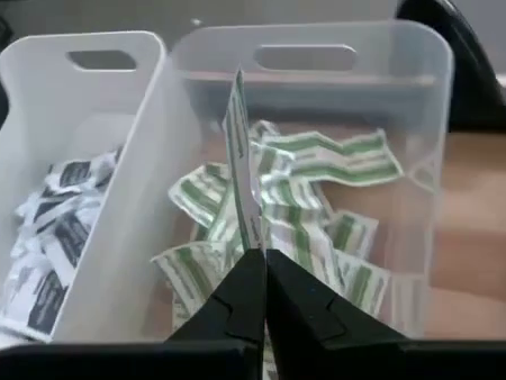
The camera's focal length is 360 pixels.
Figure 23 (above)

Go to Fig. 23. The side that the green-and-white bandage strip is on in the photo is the right.
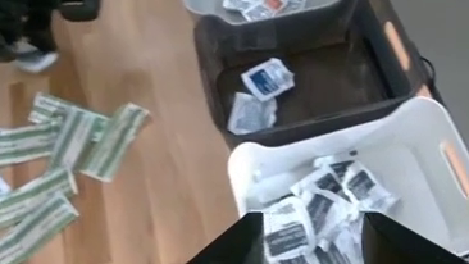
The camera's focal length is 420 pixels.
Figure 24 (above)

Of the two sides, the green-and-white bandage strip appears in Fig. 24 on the left.
